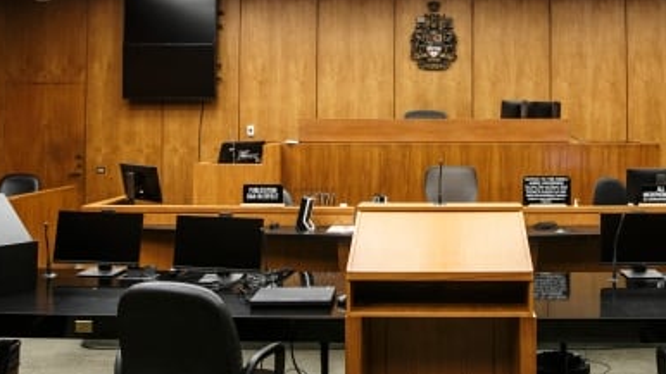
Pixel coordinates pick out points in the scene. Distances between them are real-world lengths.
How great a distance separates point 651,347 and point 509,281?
2615 millimetres

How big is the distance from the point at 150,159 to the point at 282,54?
215 centimetres

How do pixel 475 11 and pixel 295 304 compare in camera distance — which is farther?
pixel 475 11

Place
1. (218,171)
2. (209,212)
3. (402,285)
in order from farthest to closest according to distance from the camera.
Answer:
(218,171) → (209,212) → (402,285)

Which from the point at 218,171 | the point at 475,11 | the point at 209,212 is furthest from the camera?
the point at 475,11

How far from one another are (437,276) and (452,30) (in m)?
6.20

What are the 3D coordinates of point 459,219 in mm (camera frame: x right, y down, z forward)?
(596, 152, 3122)

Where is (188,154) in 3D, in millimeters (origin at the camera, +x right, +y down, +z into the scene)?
(-1794, -431, 9030)

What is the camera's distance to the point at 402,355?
3.33 m

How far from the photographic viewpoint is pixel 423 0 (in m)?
8.44

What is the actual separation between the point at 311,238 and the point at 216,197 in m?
1.49

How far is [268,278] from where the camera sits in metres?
3.80

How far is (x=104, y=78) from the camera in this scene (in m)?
9.10

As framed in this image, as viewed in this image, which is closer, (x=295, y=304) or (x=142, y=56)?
(x=295, y=304)

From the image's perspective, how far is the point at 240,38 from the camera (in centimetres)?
884

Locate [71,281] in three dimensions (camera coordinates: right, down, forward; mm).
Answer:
(-1385, 506, 3944)

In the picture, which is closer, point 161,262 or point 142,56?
point 161,262

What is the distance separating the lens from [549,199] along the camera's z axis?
5176 millimetres

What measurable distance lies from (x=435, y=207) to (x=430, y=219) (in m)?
0.10

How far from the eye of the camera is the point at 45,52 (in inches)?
362

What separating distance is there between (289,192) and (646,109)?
16.1 ft

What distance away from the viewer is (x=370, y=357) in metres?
3.33

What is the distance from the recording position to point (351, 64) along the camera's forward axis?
28.4 feet
